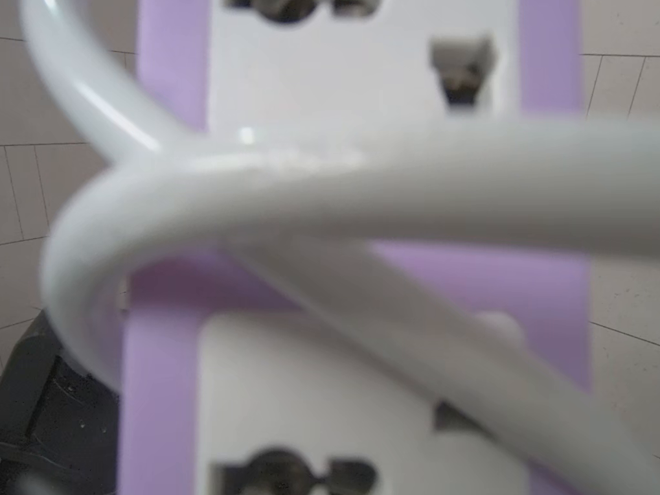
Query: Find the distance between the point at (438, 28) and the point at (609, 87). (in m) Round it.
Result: 0.50 m.
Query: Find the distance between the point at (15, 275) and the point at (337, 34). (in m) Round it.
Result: 0.82 m.
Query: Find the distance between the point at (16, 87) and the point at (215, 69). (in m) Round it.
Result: 0.77 m.
